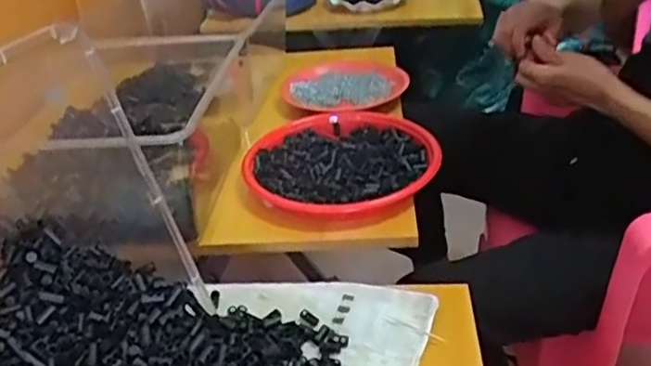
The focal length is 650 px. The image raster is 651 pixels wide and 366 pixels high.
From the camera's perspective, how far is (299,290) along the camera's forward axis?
624 millimetres

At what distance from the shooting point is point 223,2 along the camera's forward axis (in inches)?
52.54

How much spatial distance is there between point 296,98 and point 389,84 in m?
0.15

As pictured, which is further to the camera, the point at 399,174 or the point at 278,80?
the point at 278,80

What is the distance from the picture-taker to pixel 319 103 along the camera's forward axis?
0.96m

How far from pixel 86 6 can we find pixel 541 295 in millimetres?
1381

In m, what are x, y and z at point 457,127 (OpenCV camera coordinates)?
(0.228, -0.095, 1.118)

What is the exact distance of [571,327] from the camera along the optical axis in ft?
2.54

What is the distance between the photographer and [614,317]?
2.559ft

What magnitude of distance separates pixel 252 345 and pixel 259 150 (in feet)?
1.14

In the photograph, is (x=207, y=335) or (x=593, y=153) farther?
(x=593, y=153)

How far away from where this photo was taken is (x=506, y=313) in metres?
0.78

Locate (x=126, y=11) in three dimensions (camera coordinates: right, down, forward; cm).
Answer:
(-35.2, -30.3, 114.7)

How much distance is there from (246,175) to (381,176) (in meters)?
0.16

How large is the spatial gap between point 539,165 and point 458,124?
0.17m

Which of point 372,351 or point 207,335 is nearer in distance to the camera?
point 207,335

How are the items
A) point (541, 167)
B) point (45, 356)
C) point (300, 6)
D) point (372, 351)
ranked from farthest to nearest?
point (300, 6)
point (541, 167)
point (372, 351)
point (45, 356)

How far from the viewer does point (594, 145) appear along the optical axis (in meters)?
1.04

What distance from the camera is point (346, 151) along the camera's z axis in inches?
31.47

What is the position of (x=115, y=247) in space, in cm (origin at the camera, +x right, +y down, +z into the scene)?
(-23.5, 7.2, 72.6)

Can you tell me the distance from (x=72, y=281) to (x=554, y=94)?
0.59m

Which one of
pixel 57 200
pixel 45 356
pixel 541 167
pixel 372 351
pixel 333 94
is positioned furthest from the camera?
pixel 541 167

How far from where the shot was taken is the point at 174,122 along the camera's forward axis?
3.109ft
